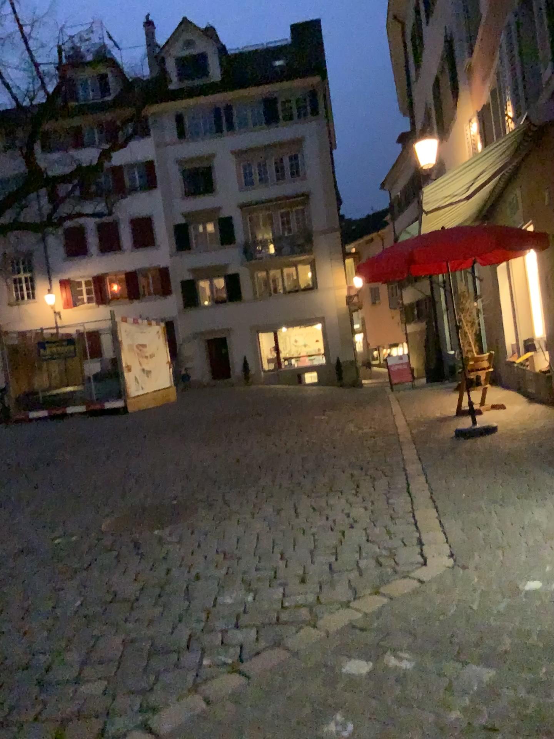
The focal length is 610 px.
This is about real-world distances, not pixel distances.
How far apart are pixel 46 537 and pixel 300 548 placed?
1.95 metres

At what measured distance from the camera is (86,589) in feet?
11.2

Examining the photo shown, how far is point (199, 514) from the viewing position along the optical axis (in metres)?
4.60

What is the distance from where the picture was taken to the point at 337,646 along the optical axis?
2451 millimetres

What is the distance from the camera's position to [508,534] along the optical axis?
131 inches

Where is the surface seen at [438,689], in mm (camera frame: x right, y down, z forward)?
(546, 1102, 2057)

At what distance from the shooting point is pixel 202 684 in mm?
2348

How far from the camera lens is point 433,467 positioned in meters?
4.84

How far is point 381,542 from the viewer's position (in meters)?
3.54

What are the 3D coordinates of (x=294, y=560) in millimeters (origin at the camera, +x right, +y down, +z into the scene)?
(105, 1117, 3451)

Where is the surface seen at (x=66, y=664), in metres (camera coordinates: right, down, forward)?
(-0.90, 1.30, 2.64)

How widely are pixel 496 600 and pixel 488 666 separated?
1.67 ft

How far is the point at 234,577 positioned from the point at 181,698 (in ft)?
3.48

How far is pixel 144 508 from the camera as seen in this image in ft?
16.0

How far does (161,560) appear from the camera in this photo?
147 inches
